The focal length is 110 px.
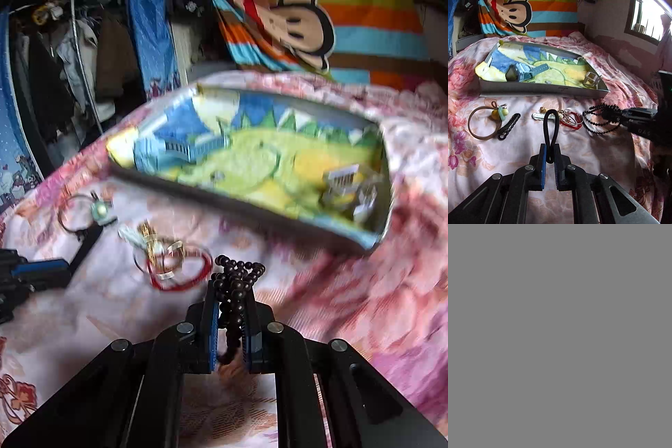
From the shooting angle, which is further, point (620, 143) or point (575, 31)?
point (575, 31)

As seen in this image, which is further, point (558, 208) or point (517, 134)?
point (517, 134)

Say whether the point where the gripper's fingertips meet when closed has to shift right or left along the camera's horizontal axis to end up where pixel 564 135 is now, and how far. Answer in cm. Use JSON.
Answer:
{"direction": "right", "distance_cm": 2.1}

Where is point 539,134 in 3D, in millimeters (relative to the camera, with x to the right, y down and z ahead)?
(-31, 36, 162)

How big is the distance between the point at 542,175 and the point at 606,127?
195 millimetres

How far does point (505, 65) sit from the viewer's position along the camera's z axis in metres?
0.249

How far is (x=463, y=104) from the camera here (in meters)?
0.138

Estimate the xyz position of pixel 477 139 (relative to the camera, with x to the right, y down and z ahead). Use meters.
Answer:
(-0.113, 0.037, 0.111)

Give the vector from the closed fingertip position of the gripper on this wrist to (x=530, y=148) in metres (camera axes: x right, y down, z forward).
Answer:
(-0.028, 0.007, 0.014)

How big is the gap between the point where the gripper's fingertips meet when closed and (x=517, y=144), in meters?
0.047

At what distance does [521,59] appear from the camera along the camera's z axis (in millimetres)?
298

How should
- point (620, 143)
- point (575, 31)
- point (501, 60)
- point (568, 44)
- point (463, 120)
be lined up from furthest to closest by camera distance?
point (575, 31) > point (568, 44) > point (501, 60) > point (620, 143) > point (463, 120)

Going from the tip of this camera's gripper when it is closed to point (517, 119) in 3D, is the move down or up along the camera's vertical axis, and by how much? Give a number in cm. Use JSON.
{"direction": "up", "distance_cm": 3.3}

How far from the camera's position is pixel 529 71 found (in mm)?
199

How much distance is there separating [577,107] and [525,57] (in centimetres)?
24.3

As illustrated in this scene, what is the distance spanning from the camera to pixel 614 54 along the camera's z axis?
43.91 inches

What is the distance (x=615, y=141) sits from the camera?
181mm

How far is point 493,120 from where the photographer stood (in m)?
0.147

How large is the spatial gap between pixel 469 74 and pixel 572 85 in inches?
11.99

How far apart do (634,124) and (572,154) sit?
4.07 inches

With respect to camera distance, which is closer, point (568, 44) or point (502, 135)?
point (502, 135)

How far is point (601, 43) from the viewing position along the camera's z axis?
1282 millimetres

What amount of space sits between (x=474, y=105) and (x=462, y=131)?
0.066 metres

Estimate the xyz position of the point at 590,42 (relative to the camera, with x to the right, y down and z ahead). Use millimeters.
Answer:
(464, -1017, 1255)

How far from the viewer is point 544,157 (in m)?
0.088

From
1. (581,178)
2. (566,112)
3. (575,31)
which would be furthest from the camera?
(575,31)

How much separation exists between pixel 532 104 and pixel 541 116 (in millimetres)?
36
